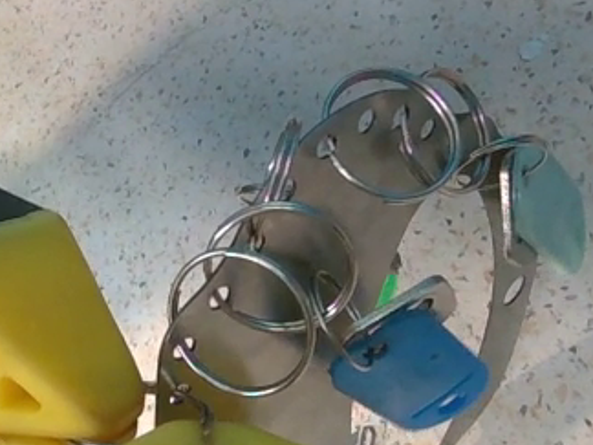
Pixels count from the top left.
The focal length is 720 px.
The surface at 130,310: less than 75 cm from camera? Yes
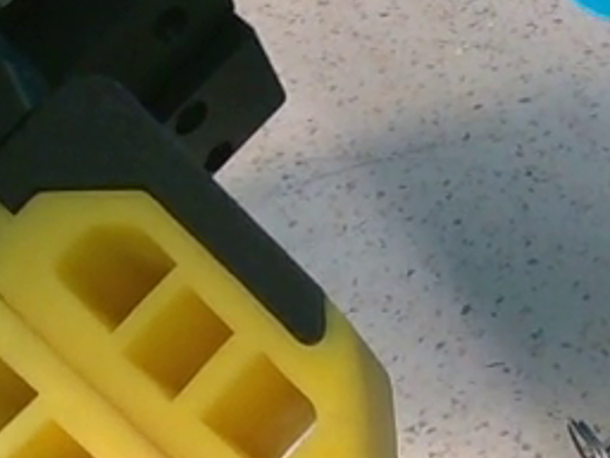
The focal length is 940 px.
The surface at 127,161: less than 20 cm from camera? Yes
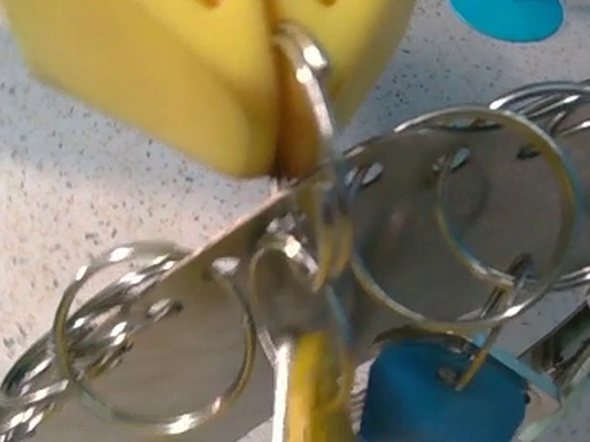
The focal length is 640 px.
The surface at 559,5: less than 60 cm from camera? Yes
